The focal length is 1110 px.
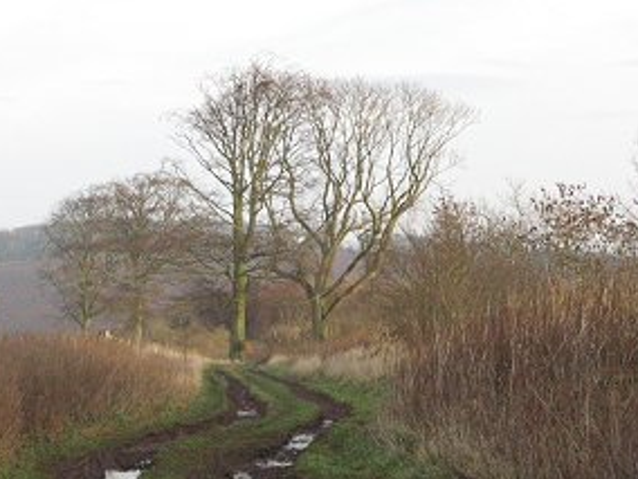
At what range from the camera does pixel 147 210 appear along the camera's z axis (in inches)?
1959

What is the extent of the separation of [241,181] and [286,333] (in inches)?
434

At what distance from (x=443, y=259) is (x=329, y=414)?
6.29 meters

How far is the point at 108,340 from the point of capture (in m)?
28.8

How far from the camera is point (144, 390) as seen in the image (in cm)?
2557

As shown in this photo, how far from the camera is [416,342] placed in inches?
922

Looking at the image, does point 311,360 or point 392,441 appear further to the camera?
point 311,360

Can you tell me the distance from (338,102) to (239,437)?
30.0 meters

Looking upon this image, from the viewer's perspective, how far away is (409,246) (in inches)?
1272

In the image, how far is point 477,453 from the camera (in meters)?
12.8

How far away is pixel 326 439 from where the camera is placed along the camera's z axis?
66.0ft

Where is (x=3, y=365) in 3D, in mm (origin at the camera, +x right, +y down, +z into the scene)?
(-5488, 2203, 19520)

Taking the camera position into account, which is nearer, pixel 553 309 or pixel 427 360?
pixel 553 309

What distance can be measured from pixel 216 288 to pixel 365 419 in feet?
104

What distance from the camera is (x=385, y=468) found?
15411 mm

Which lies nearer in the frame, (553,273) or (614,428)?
(614,428)

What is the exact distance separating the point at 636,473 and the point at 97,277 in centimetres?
4515

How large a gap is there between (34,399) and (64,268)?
34.8m

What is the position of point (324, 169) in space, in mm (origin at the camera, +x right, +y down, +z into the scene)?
(269, -3007, 49163)

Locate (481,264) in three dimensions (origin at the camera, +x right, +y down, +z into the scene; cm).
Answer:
(424, 65, 2880)

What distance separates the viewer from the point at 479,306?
2599cm

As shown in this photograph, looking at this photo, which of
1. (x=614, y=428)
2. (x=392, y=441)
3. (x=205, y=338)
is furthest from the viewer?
(x=205, y=338)

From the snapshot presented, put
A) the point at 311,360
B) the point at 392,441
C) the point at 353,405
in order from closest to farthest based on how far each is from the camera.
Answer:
1. the point at 392,441
2. the point at 353,405
3. the point at 311,360
